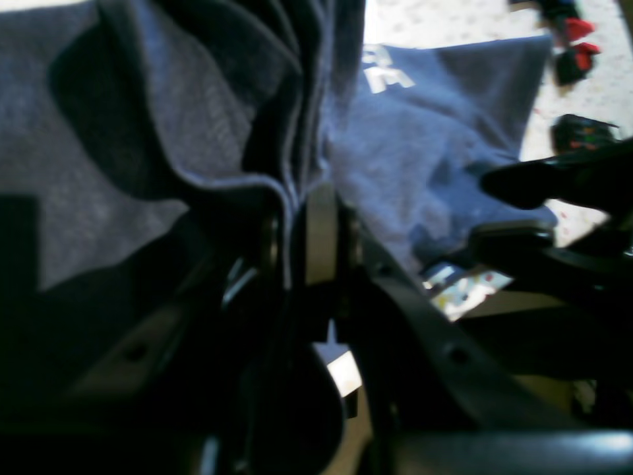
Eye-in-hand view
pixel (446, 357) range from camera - 0.06 metres
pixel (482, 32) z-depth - 0.34 metres
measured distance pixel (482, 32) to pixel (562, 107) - 0.13 metres
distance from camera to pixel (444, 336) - 0.07 metres
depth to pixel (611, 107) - 0.46 metres
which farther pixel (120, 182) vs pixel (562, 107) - pixel (562, 107)
